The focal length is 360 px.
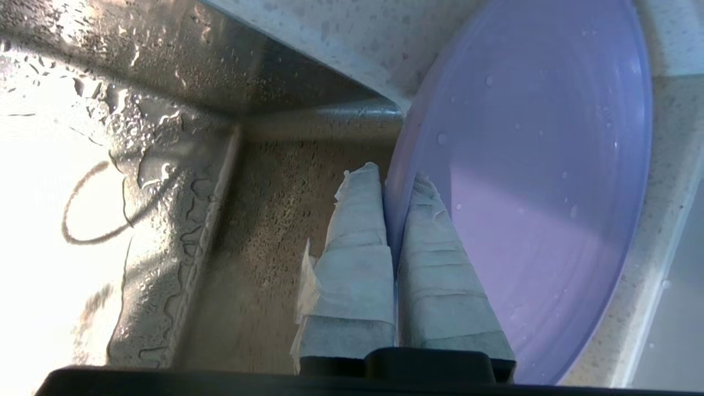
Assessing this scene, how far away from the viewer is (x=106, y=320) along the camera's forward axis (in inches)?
11.68

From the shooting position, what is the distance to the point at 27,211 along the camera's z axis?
0.26 meters

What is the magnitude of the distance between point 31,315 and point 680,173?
456mm

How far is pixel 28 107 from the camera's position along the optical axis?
0.25 m

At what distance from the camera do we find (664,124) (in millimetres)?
214

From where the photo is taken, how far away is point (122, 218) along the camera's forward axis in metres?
0.29

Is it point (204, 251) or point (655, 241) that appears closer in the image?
point (655, 241)

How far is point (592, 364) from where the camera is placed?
0.22 meters

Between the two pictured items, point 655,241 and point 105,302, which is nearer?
point 655,241

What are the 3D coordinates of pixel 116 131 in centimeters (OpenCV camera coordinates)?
(-18.5, -5.3, 27.5)

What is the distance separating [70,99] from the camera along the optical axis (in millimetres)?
256

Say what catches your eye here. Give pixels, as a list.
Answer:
- plate (539, 182)
- sink (264, 231)

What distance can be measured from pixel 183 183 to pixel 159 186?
0.02 meters

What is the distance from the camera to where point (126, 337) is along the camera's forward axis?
306mm

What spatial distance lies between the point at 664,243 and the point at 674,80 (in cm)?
9.8

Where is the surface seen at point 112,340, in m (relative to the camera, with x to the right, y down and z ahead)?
(-0.208, 0.122, 0.302)

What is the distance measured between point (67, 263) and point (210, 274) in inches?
4.18
